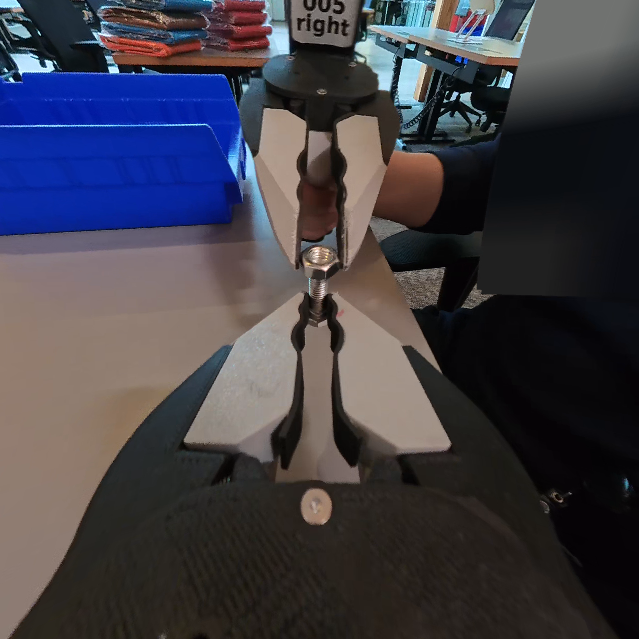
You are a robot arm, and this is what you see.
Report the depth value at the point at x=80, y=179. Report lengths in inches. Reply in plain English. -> Seen from the camera, the point at x=80, y=179 lies at a depth of 10.0 in.
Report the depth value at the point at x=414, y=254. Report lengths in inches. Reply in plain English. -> Seen from the camera, the point at x=414, y=254 lies at a depth of 15.5 in.
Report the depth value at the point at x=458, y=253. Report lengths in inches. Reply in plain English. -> Seen from the camera, the point at x=458, y=253 lies at a depth of 15.8 in.
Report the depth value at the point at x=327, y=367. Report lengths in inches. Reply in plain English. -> Seen from the camera, the point at x=327, y=367 lies at a depth of 8.0 in.
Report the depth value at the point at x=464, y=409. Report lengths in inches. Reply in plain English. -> Seen from the camera, the point at x=464, y=409 lies at a depth of 2.9 in.
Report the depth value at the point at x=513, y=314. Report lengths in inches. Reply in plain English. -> Seen from the camera, the point at x=513, y=314 lies at a depth of 11.2 in.
